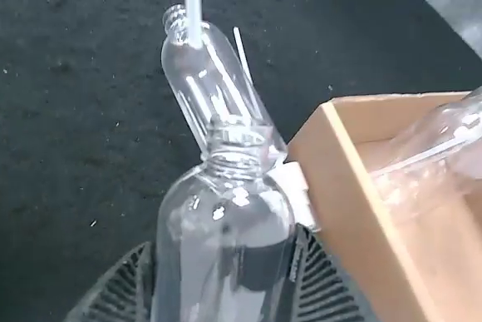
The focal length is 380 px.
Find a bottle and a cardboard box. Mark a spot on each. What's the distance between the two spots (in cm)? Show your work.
Bottle: pixel (447, 154), depth ~ 16.9 cm
Cardboard box: pixel (427, 270), depth ~ 23.5 cm
Offset across the image ~ 6.9 cm
Depth offset = 23.5 - 16.9 = 6.6 cm
Straight-line distance = sqrt(offset across the image**2 + depth offset**2) = sqrt(6.9**2 + 6.6**2) = 9.5 cm
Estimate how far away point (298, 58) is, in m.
0.287
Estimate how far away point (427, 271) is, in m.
0.234
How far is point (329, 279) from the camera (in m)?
0.102
